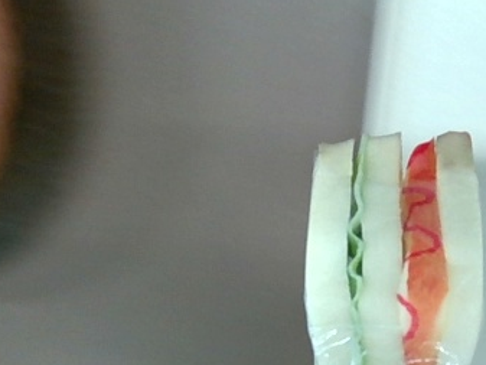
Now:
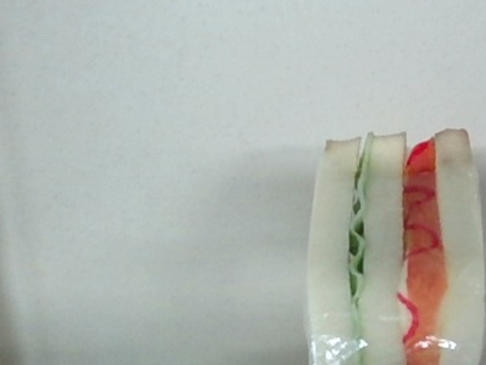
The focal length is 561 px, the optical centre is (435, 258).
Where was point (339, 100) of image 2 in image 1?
out of view
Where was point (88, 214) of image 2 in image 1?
hidden
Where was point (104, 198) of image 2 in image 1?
hidden
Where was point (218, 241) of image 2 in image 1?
out of view
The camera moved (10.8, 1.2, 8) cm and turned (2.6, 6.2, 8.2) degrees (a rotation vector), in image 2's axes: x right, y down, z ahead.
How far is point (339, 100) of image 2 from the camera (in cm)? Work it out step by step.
Same point in image 1: out of view, so can't triangulate
Depth by eye ~ 21.6 cm
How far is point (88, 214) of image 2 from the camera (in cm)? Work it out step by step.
Same point in image 1: hidden, so can't triangulate
Depth by eye ~ 22.2 cm
